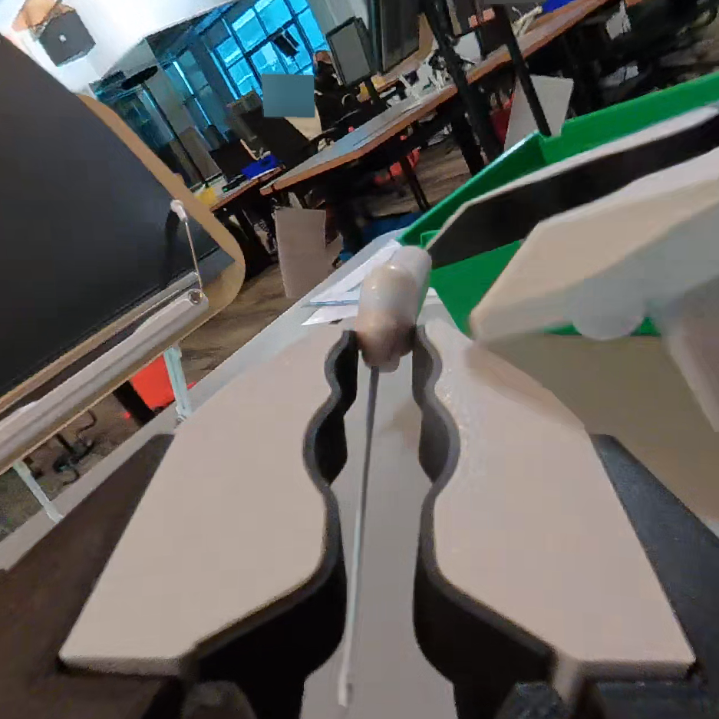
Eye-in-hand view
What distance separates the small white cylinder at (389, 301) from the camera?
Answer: ~0.134 m.
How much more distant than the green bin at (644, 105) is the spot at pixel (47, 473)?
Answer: ~2.843 m.
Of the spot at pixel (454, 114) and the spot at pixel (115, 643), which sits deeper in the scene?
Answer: The spot at pixel (454, 114).
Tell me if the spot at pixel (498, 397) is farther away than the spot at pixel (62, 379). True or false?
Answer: False.
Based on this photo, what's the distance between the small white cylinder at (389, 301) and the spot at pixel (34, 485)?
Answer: ~0.444 m.
